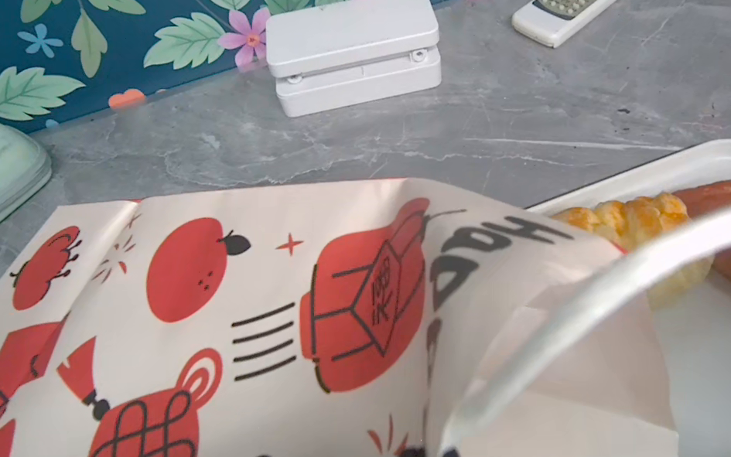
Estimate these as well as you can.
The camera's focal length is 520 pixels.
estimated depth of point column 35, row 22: 464 mm
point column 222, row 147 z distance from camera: 444 mm
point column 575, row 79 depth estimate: 418 mm
